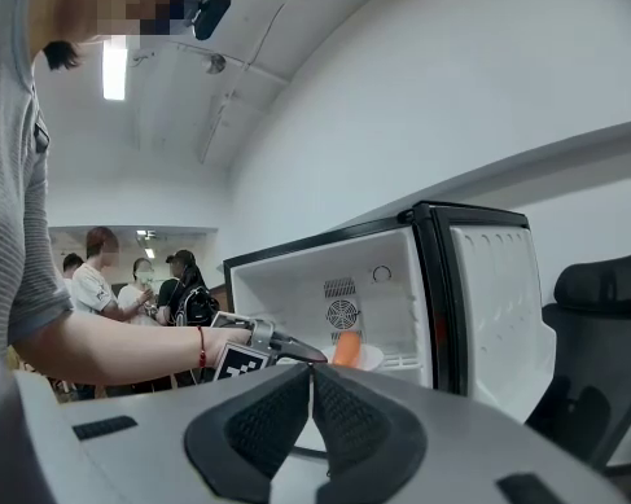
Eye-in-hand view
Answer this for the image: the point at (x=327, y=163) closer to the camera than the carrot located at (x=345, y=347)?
Nope
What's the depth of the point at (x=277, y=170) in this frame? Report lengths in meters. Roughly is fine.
1.64m
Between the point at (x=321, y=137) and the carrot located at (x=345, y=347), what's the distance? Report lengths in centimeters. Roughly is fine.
132cm
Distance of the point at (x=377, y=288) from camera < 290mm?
Nope
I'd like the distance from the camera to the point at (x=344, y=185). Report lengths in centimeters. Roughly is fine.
111cm
